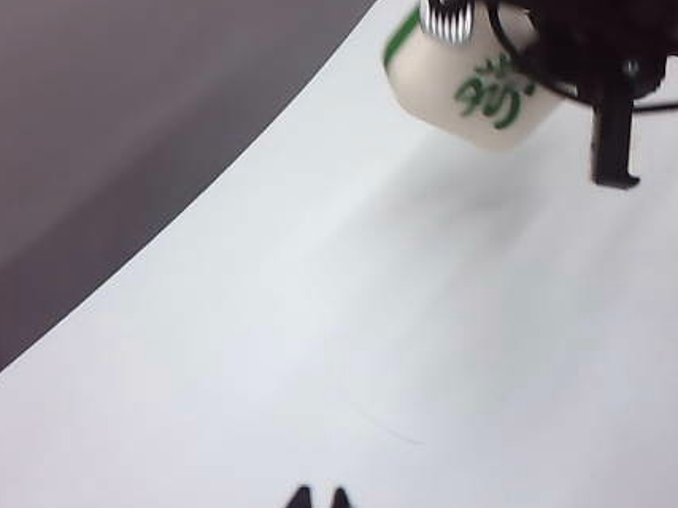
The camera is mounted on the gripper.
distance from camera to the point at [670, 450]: 15in
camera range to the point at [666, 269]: 17in
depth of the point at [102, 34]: 31in
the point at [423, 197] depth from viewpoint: 20in
